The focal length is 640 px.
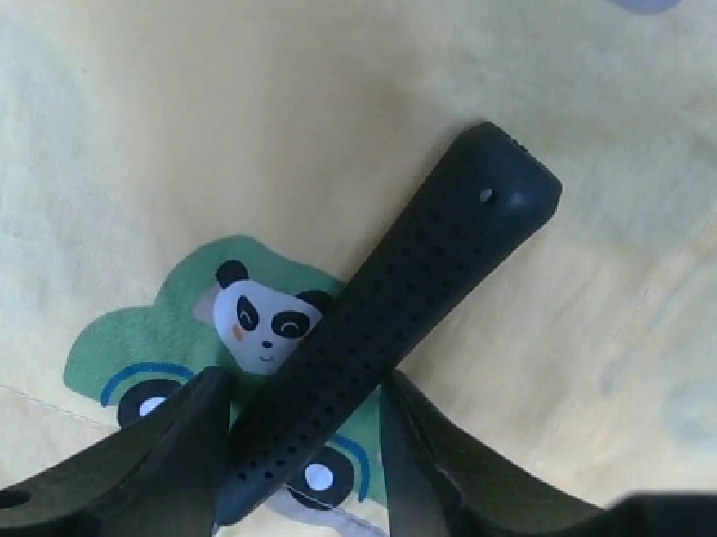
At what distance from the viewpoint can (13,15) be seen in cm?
11.5

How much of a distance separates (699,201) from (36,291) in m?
0.137

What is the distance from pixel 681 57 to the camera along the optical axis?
0.367ft

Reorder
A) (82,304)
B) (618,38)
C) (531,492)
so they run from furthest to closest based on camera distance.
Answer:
(82,304) > (618,38) > (531,492)

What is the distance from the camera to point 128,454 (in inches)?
3.54

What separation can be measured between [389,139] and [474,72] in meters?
0.019

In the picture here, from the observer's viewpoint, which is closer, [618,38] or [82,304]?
[618,38]

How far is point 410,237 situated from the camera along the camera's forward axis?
0.390ft

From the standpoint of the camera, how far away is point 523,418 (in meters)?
0.143

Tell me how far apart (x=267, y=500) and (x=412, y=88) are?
103 mm

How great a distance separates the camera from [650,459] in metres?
0.144

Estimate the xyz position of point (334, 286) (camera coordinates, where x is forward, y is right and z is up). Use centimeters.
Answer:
(13.0, -0.5, -0.4)

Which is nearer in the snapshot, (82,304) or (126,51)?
(126,51)

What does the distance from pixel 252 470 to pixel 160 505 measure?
0.205 ft

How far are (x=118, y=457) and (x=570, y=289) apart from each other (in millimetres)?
92

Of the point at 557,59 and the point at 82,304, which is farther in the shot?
the point at 82,304

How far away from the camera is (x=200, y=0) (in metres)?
0.111

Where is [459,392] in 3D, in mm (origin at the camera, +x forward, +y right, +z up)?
(141, 22, -28)

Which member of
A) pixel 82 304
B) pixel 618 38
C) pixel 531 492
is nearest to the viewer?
pixel 531 492

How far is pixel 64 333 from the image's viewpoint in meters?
0.139

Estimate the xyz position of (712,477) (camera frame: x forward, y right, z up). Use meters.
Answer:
(0.145, 0.081, -0.048)

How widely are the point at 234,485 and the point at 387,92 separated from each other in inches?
3.66

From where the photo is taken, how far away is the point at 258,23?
112 mm
